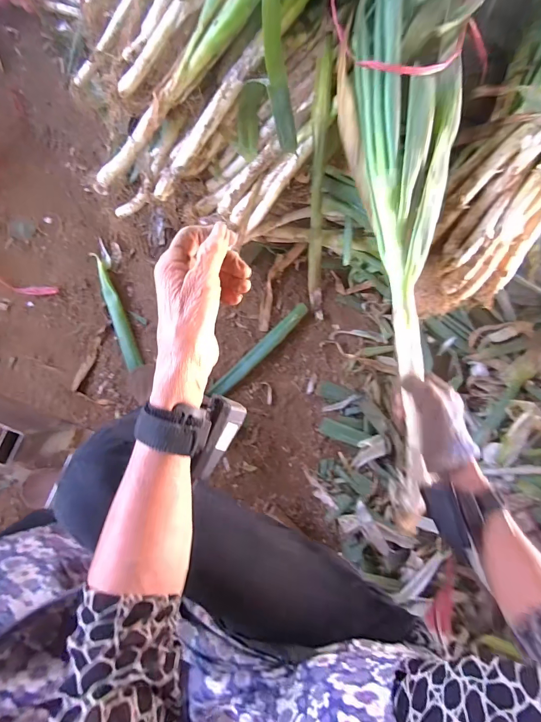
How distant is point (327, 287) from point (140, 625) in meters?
0.69

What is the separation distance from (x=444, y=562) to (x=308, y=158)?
2.547 feet

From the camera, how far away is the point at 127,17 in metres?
0.51

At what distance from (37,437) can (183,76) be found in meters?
0.58

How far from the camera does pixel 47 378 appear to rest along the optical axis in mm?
704

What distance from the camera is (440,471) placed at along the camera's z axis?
1.457 ft

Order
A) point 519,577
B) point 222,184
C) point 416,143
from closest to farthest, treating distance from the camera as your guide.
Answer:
point 519,577, point 416,143, point 222,184

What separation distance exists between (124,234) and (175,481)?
0.63 metres

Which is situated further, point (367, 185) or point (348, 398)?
point (348, 398)

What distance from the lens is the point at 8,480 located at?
68.4 centimetres

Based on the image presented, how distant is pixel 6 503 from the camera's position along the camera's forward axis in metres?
0.69

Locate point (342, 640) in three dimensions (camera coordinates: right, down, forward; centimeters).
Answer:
(6.6, 26.1, 34.5)

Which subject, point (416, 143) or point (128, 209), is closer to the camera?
point (416, 143)

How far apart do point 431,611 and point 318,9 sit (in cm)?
103.8

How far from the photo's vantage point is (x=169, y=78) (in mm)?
513

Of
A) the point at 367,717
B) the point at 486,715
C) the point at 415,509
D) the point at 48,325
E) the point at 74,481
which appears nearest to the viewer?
the point at 486,715

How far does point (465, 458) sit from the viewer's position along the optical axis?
420 mm

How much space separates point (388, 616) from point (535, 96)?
28.35 inches

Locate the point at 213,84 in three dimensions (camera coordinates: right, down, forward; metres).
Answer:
(-0.100, -0.472, 0.554)

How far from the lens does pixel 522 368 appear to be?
796mm

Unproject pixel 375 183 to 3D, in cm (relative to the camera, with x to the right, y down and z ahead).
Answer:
(14.1, -24.3, 46.5)

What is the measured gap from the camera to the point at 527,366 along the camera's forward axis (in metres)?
0.80

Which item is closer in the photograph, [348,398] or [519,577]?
[519,577]
